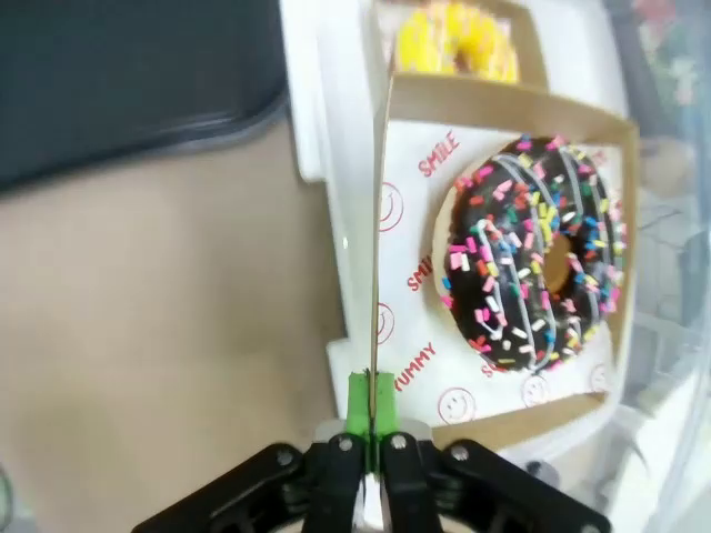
Operator: How far away does point [388, 480] sit from the point where this was shot in cm?
Robot: Approximately 8.8 cm.
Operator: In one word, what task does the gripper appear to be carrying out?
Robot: Packaging
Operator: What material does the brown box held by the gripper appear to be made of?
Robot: Thin cardboard
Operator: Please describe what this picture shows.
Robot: A gripper with green tips is grasping the edge of an open box containing a chocolate-frosted doughnut with colorful sprinkles, with a yellow-frosted doughnut in another box behind it.
